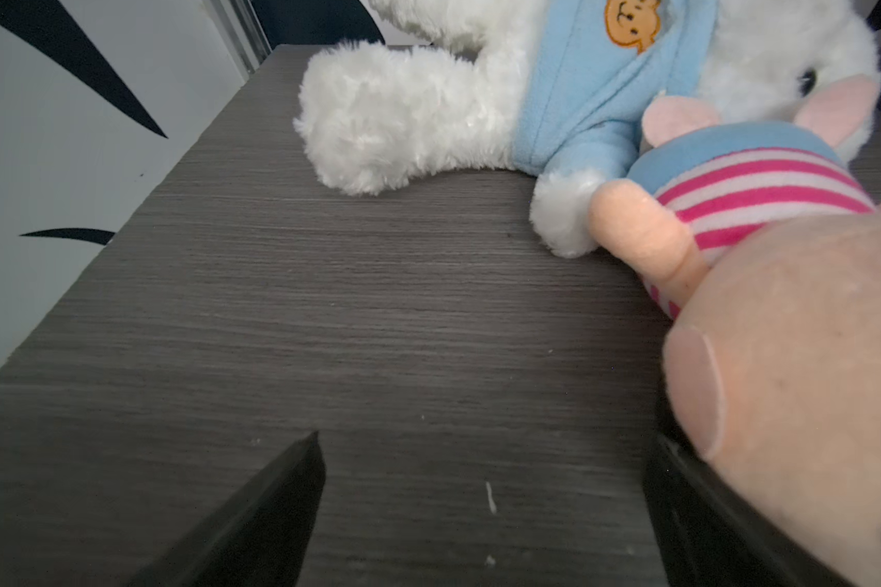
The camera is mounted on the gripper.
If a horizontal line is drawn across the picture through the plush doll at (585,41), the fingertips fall below it.
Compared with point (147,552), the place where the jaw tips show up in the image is higher.
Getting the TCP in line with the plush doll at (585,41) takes 52 millimeters to the right and 103 millimeters up.
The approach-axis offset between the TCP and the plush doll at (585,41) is 130 millimeters.
